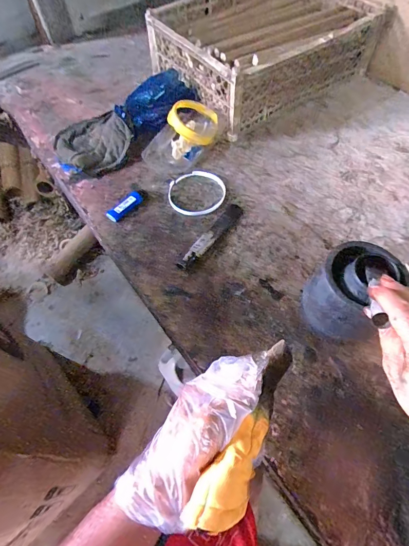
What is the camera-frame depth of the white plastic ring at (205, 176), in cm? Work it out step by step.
Edges: (167, 193), (226, 193)
Actual span parallel to the image plane ≈ 10.5 cm
Apparent span = 226 - 167 = 59 px
Focal length ≈ 340 px
Distance = focal length · actual span / apparent span = 340 · 10.5 / 59 = 60.5 cm
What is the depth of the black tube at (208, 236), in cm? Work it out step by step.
Edges: (239, 206), (181, 269)
Actual span parallel to the image plane ≈ 13.9 cm
Apparent span = √((239 - 181)² + (269 - 206)²) = 86 px
Distance = focal length · actual span / apparent span = 340 · 13.9 / 86 = 55.0 cm
